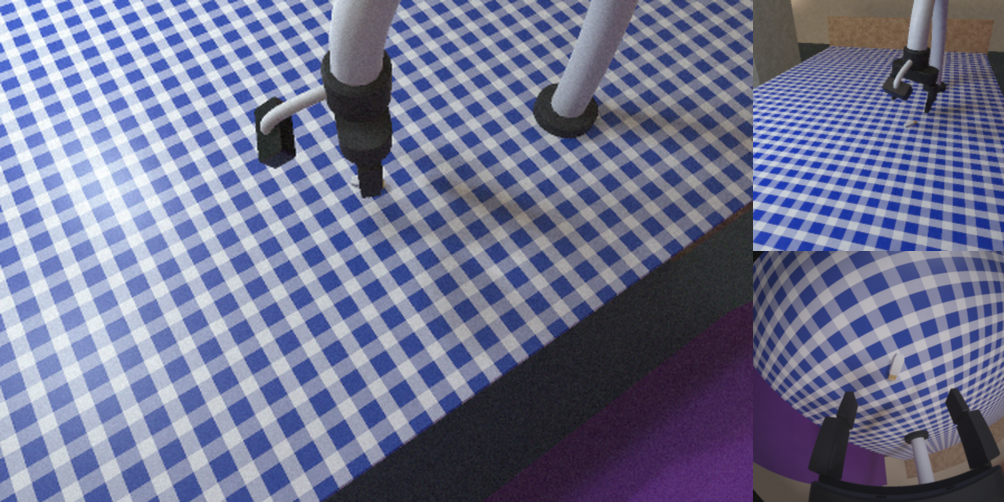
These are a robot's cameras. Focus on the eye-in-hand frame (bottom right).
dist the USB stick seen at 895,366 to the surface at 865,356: 47 mm
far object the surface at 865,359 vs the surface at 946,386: The surface at 946,386
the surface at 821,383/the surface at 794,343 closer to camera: The surface at 794,343
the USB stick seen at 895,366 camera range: 157 mm
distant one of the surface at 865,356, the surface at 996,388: The surface at 996,388
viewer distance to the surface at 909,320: 126 mm
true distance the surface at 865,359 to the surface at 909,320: 81 mm
